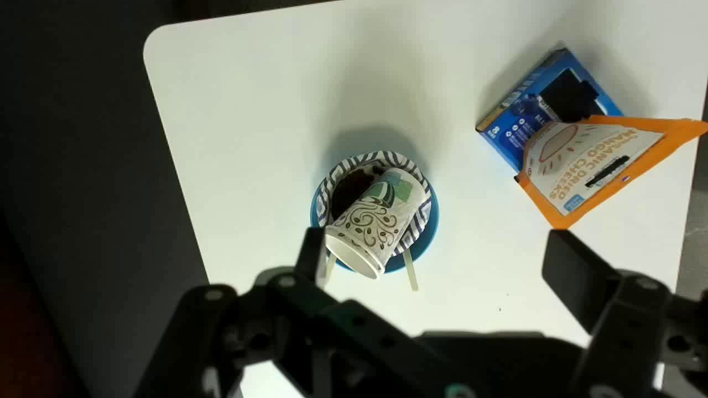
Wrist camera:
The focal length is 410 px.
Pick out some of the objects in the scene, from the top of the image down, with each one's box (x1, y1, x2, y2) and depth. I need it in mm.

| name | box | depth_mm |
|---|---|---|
| blue cardboard box | [476, 49, 623, 173] | 522 |
| orange and white pouch | [517, 116, 708, 229] | 436 |
| patterned paper bowl | [310, 151, 439, 273] | 546 |
| patterned paper cup | [325, 167, 426, 279] | 459 |
| blue bowl | [310, 181, 439, 273] | 573 |

